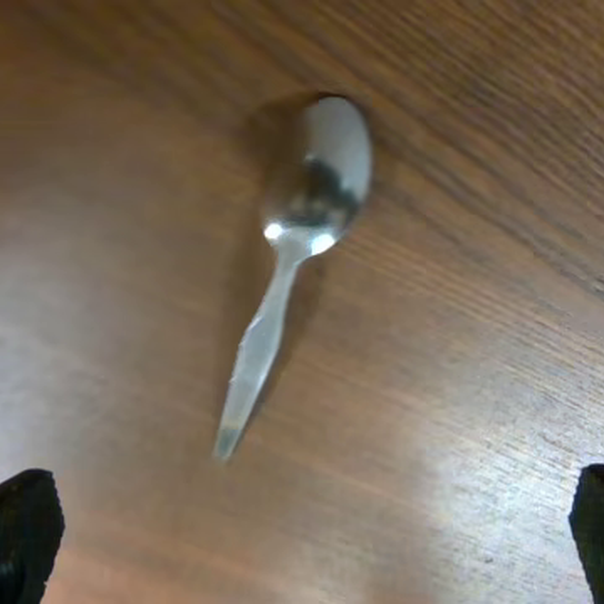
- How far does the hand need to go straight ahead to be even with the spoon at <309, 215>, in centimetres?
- 7.5 cm along the approach axis.
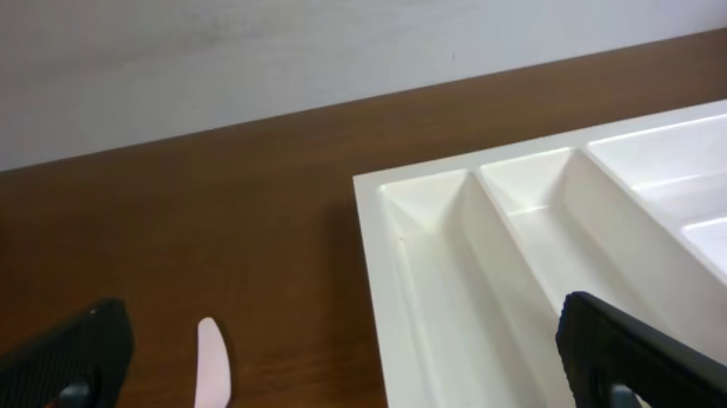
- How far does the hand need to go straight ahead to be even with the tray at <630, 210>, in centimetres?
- 16.9 cm along the approach axis.
